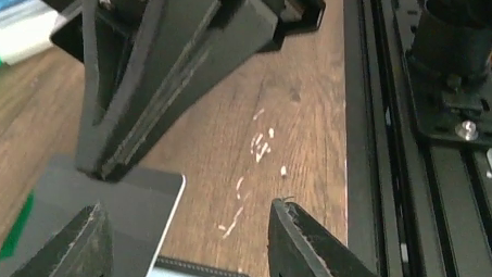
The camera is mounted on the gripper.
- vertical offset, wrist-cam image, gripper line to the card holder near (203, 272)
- 15.2 cm down
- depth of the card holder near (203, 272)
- ~26.5 cm
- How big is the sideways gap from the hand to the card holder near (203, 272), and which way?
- 0.9 cm to the right
